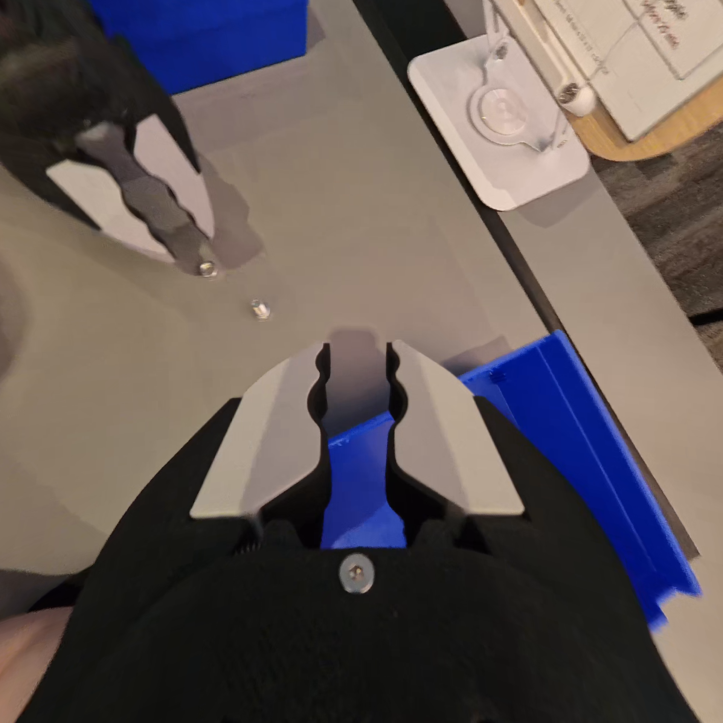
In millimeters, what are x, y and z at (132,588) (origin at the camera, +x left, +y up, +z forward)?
(39, -39, 52)

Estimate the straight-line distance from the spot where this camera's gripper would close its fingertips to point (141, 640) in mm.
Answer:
116

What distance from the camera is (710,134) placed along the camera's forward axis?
1421mm

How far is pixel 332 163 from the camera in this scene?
1.146 ft

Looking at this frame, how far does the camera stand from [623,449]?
0.755ft

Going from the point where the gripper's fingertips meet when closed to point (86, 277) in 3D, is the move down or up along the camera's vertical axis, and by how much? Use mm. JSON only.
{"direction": "up", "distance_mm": 76}

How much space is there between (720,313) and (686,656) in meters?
0.670

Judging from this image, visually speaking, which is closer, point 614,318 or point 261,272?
point 261,272

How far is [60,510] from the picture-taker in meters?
0.267

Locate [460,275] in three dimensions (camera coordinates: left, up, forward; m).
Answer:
(-0.114, 0.099, 0.348)

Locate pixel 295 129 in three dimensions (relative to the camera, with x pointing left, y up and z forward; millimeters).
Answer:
(77, 268, 350)

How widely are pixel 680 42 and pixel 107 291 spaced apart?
0.482 m

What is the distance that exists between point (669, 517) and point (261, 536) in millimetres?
469

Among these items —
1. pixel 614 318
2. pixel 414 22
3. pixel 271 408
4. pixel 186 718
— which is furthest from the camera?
pixel 414 22

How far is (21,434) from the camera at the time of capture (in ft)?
0.894

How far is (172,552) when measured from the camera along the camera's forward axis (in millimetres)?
56

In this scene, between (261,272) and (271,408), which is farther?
(261,272)

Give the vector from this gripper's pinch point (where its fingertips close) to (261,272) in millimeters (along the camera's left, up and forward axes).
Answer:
(104, 88, 176)

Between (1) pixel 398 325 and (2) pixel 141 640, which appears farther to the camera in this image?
(1) pixel 398 325

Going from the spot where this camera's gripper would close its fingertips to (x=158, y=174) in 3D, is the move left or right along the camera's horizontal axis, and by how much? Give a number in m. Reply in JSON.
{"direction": "left", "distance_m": 0.137}

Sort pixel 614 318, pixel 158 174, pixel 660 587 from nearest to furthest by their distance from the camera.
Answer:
pixel 158 174 < pixel 660 587 < pixel 614 318

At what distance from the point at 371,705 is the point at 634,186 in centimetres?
191.5

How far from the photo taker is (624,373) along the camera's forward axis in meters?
0.354

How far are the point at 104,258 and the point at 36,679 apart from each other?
0.333 meters

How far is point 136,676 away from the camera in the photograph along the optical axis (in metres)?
0.040

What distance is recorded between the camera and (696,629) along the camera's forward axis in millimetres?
319

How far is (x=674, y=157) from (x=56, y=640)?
7.499 ft
